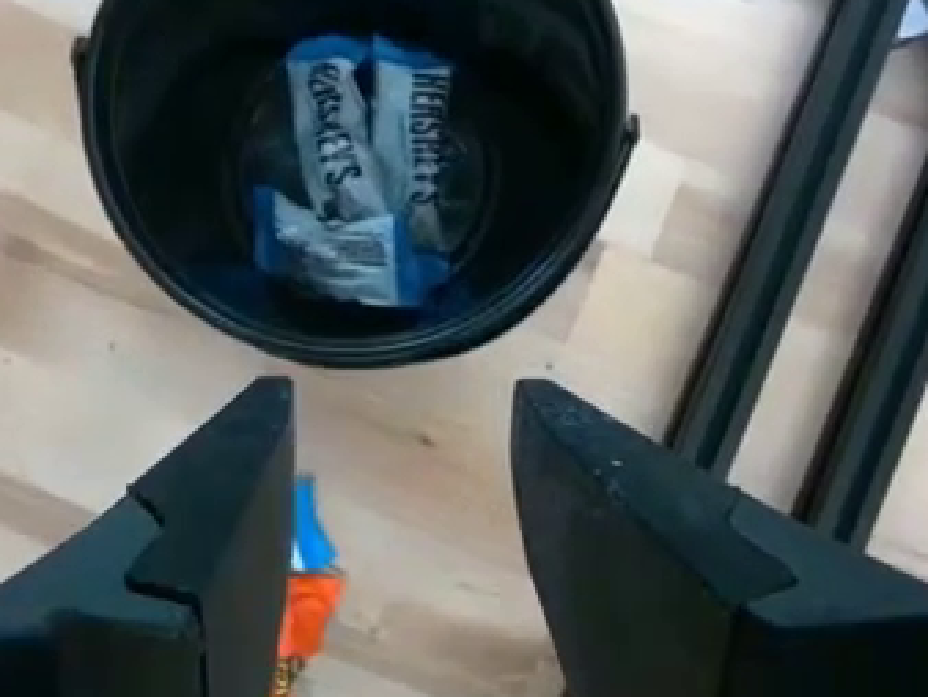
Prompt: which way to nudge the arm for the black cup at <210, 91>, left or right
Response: left

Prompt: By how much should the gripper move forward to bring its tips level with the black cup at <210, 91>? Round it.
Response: about 24 cm

